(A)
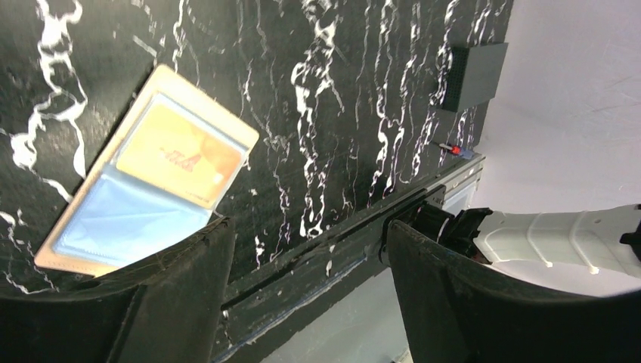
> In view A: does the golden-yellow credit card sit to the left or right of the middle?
left
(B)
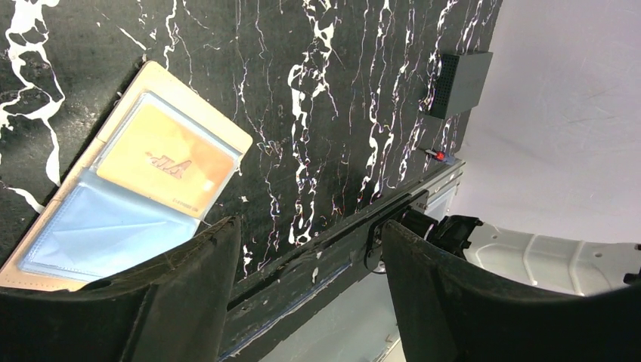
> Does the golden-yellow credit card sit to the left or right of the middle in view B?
left
